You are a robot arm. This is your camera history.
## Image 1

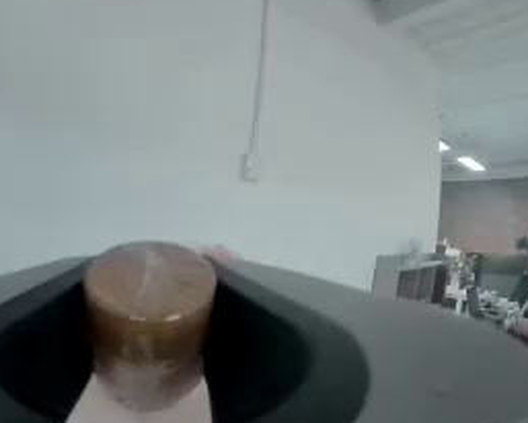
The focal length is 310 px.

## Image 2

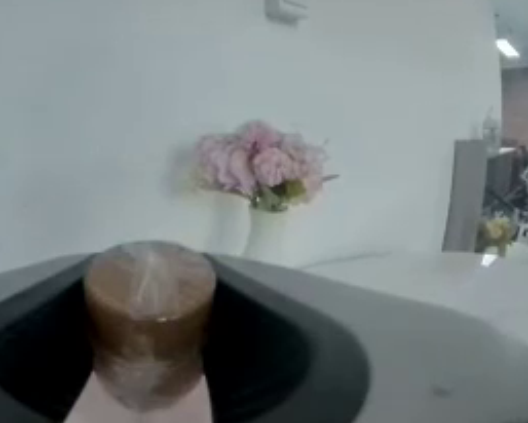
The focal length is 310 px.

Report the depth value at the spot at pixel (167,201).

523 millimeters

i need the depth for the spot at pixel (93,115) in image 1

757 millimeters

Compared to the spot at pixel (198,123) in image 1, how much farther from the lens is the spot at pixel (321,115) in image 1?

456 millimeters

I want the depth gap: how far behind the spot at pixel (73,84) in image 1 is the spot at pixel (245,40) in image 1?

422 millimeters

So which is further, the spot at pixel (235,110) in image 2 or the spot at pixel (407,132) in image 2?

The spot at pixel (407,132) in image 2

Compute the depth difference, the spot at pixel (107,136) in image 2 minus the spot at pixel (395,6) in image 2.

-451 millimeters

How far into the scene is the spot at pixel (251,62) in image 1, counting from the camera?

1148 millimeters

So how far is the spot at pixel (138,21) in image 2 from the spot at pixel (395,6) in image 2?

857 millimeters

